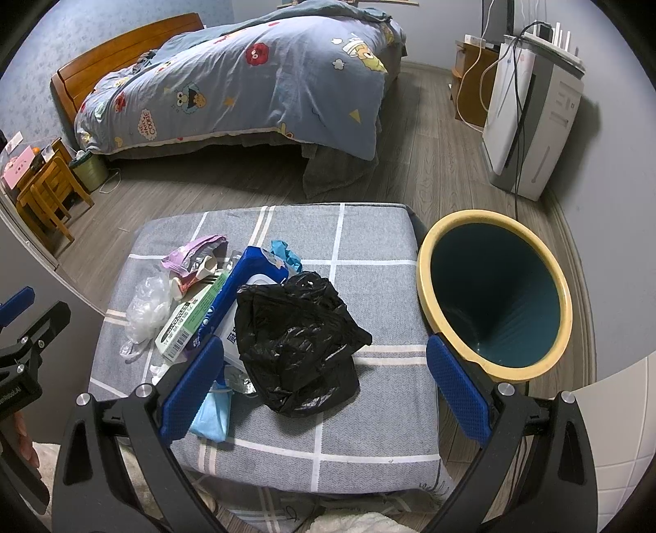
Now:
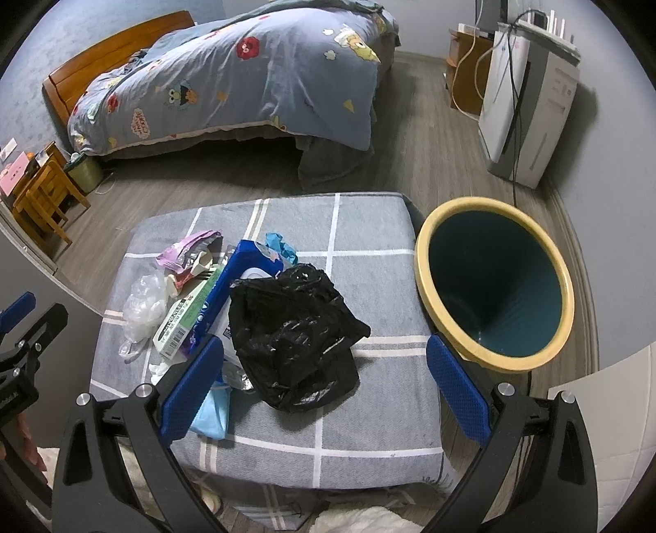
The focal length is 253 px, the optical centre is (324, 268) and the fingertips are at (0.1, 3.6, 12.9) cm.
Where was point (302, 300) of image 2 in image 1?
[307, 308]
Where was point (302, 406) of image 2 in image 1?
[303, 411]
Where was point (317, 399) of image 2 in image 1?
[318, 405]
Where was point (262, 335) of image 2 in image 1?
[266, 340]
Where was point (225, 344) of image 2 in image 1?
[227, 347]
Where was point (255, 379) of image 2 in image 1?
[258, 383]
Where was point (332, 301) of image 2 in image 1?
[335, 310]
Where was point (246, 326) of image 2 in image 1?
[251, 331]
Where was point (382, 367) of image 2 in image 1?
[382, 374]
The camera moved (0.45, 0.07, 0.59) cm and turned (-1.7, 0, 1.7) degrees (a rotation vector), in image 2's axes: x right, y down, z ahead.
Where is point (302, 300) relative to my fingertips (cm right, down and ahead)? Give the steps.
In image 1: (307, 308)
Lens distortion: small
Without the rotation = (307, 308) rotated by (1.7, 0, -1.7) degrees = (308, 301)
Shift in x = 308 − 302 = 6 px, too small to triangulate
Depth ≈ 21.5 cm
Right of the camera = (x − centre x) × depth ÷ focal length = (302 − 324) × 21.5 ÷ 253 = -1.9 cm
Down from the camera = (y − centre y) × depth ÷ focal length = (300 − 268) × 21.5 ÷ 253 = 2.7 cm
Offset = (right, down, depth) − fingertips = (-1.9, 2.7, 21.5) − (0.1, 3.6, 12.9) = (-2.0, -0.9, 8.6) cm
Would closing now pinch that exact spot? no
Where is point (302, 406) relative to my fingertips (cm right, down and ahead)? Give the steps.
In image 1: (303, 411)
Lens distortion: too large to triangulate
Depth ≈ 21.5 cm
Right of the camera ≈ -2.1 cm
Down from the camera ≈ 13.2 cm
Offset = (right, down, depth) − fingertips = (-2.1, 13.2, 21.5) − (0.1, 3.6, 12.9) = (-2.2, 9.6, 8.6) cm
Would closing now pinch that exact spot? no
